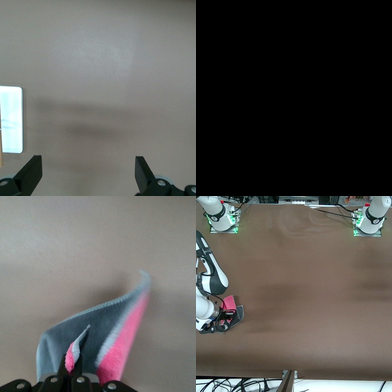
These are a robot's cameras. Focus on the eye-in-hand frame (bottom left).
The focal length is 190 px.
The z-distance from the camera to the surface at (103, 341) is 0.201m.
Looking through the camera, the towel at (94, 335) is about 0.207m away.
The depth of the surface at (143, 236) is 0.215m.
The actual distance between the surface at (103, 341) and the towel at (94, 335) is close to 0.012m.
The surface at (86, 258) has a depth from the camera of 0.219m.
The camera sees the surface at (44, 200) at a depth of 0.212m.
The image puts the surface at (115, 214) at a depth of 0.213m.
